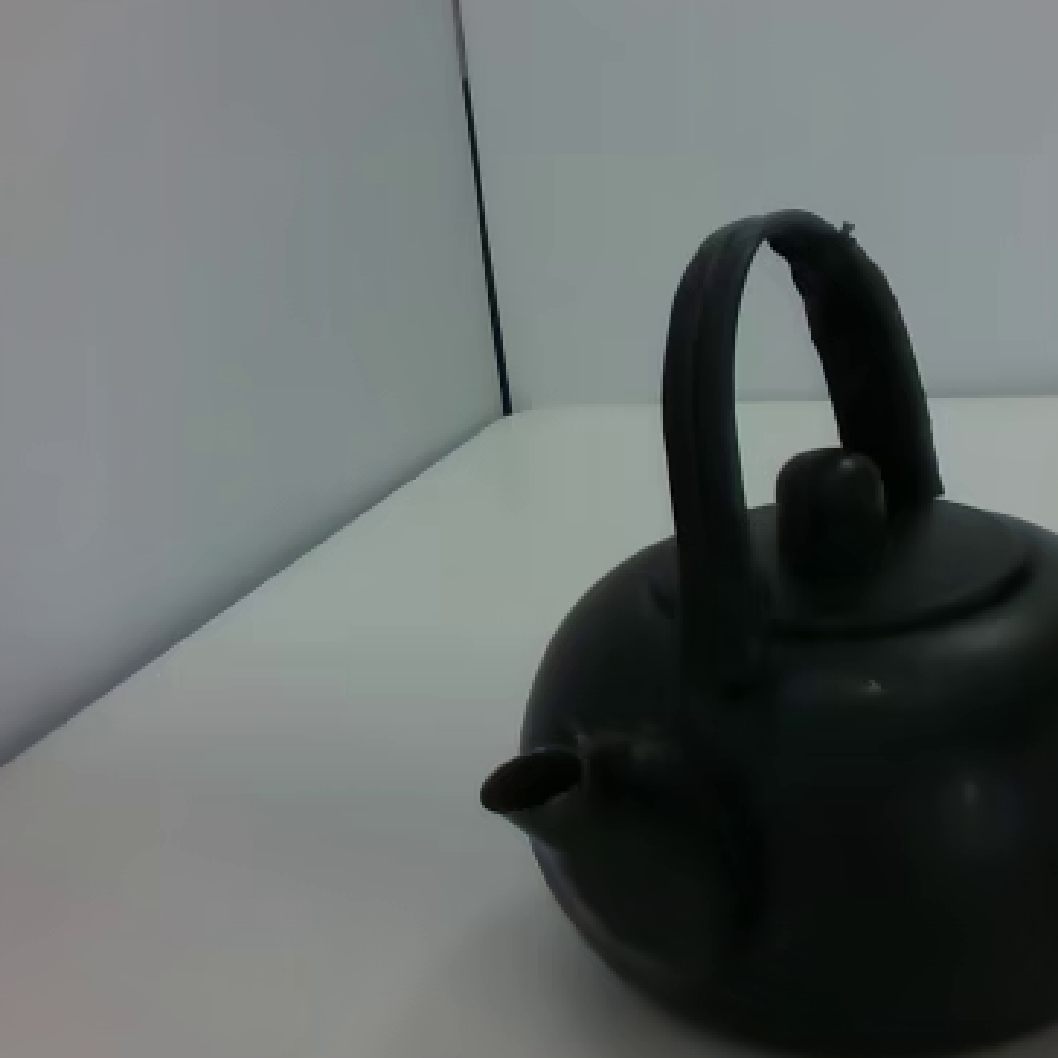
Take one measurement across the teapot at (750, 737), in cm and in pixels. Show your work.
Actual span: about 12.1 cm
Edge pixels: (553, 894), (1021, 522)
Apparent span = sqrt((1021 - 553)^2 + (894 - 522)^2) = 598 px
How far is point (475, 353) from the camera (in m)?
0.833
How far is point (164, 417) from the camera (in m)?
0.621
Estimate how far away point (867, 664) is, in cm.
32.2
